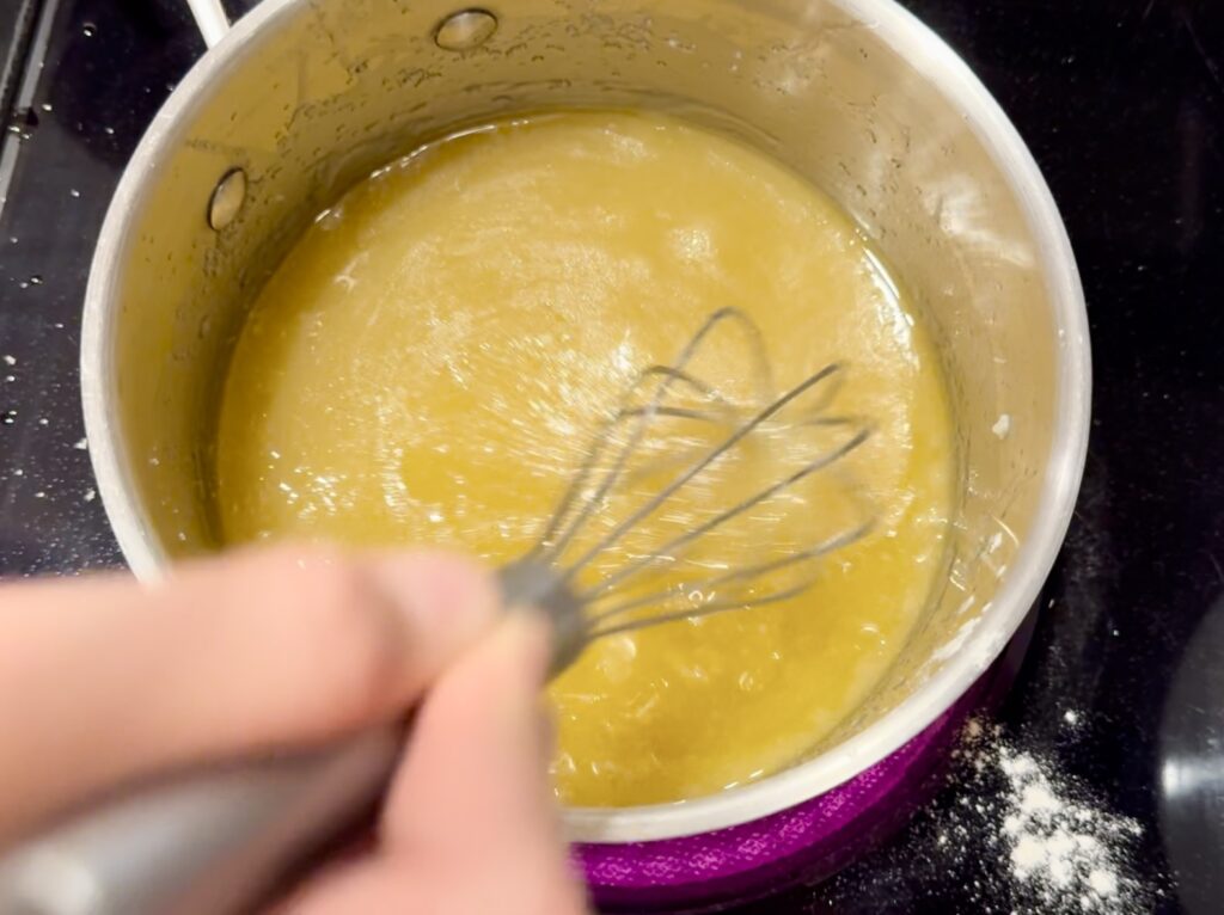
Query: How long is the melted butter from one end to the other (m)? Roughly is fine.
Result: 0.14m
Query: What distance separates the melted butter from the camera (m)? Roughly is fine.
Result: 0.35m
